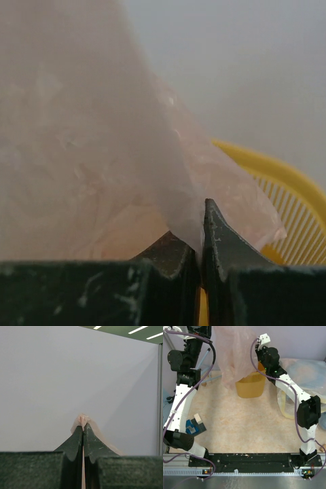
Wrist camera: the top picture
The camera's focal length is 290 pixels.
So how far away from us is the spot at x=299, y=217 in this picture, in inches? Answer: 9in
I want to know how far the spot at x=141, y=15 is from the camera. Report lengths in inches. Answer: 14in
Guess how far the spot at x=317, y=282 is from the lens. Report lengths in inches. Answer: 1in
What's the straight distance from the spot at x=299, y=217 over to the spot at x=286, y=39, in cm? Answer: 17cm
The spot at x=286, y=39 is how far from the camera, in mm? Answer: 273mm
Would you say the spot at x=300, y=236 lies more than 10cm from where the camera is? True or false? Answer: true
